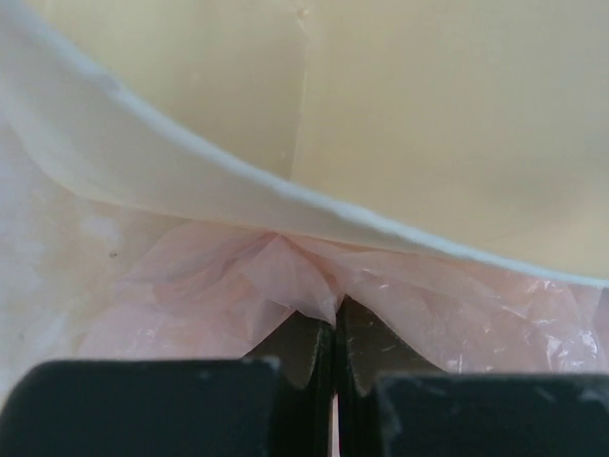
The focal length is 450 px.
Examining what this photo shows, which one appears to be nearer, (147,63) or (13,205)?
(13,205)

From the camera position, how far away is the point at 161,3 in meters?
0.285

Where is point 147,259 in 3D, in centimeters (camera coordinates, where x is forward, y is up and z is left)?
(28.3, -1.9, 9.7)

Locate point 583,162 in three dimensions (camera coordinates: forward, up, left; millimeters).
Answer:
(168, 26, -111)

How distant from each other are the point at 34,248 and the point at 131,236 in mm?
51

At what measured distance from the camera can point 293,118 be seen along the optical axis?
334 mm

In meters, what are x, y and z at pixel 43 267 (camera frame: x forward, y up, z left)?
(0.261, -0.022, 0.148)

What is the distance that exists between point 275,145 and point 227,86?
52 mm

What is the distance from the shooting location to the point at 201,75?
301mm

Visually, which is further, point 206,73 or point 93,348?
point 206,73

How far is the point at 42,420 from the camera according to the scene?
34mm

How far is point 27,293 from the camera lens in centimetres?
25.8

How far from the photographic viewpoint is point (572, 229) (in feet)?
0.548

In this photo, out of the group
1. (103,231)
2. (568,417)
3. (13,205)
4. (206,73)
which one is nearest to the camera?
(568,417)

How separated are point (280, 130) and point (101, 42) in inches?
4.93

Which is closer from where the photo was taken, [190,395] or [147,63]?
[190,395]

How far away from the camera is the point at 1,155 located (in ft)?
0.823

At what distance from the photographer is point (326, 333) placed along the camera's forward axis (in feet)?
0.338

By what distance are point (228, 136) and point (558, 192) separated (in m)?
0.212

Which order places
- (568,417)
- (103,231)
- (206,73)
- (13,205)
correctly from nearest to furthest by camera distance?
(568,417) → (13,205) → (103,231) → (206,73)

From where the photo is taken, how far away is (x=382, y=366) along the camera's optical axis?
8.0 centimetres

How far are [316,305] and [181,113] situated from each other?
0.218m

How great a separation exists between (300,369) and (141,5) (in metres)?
0.277
